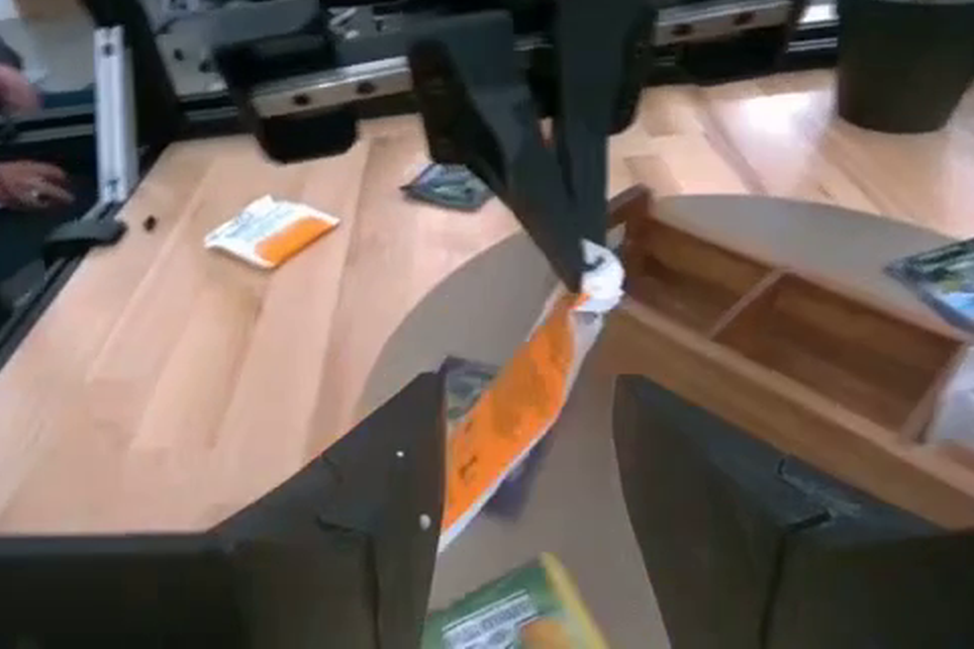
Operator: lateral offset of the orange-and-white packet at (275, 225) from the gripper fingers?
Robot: 15.4 centimeters left, more or less.
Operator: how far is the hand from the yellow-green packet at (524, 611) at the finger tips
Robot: My estimate: 15.4 centimeters.
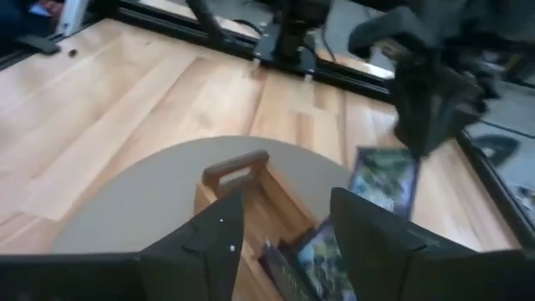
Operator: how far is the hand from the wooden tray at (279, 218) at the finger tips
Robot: My estimate: 17.4 centimeters.
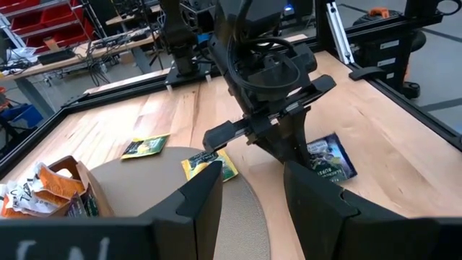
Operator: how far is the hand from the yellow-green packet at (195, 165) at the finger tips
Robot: My estimate: 24.1 centimeters.
